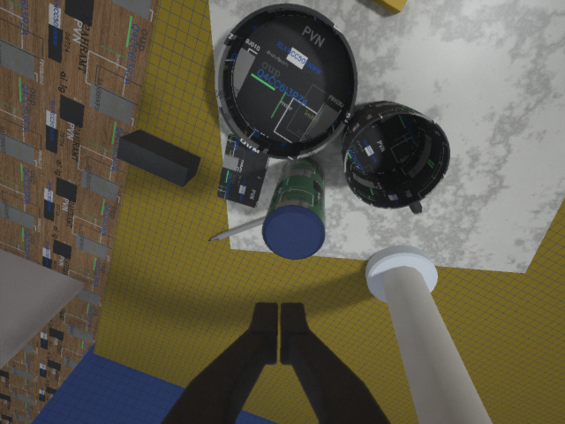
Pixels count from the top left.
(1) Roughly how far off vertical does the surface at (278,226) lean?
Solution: 90 deg
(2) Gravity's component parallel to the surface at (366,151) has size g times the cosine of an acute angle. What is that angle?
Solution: 90 deg
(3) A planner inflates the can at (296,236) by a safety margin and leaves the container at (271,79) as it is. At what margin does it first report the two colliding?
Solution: 0.014 m
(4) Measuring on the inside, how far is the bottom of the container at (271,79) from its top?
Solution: 0.050 m
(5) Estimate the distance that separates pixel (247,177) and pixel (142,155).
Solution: 0.121 m
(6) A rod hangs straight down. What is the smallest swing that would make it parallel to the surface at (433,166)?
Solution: 1 deg
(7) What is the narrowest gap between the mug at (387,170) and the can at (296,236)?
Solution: 0.027 m
